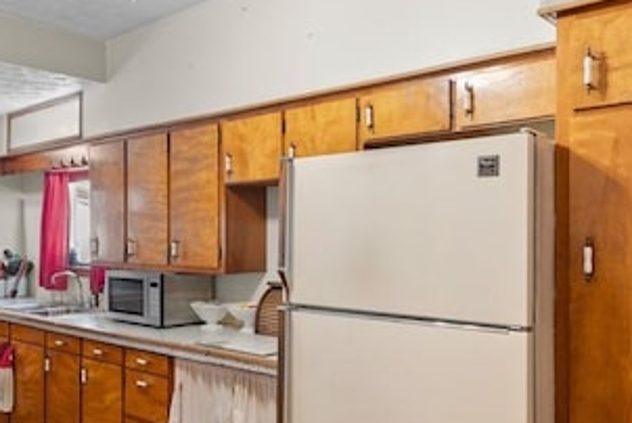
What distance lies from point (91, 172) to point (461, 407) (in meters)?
3.08

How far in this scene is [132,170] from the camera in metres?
3.79

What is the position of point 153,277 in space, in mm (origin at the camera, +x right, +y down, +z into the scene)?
(-930, 380, 3496)

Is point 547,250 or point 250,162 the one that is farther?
point 250,162

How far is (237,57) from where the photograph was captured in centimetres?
324

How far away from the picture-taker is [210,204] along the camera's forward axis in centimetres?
331

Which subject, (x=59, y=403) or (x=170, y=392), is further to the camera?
(x=59, y=403)

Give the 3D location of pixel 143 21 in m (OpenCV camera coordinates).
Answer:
(-1.02, -1.10, 3.67)

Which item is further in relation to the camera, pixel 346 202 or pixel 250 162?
pixel 250 162

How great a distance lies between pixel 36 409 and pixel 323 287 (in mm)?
2592

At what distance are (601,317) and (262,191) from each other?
6.60 ft

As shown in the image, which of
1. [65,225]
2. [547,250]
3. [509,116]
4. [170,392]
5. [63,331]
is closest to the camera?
[547,250]

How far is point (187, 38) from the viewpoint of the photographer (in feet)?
11.5

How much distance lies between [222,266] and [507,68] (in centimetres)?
165

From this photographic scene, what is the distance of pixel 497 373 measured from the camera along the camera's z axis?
176cm

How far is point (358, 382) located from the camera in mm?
2042

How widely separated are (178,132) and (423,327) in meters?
2.12

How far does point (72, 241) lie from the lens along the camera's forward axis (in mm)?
4768

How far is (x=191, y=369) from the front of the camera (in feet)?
9.40

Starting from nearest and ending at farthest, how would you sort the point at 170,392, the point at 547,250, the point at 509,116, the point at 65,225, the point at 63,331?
the point at 547,250 < the point at 509,116 < the point at 170,392 < the point at 63,331 < the point at 65,225

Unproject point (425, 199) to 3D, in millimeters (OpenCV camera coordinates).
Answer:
(319, -29, 1933)

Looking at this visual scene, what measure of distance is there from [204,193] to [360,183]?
4.80 ft

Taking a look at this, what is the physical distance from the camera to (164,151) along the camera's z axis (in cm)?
360
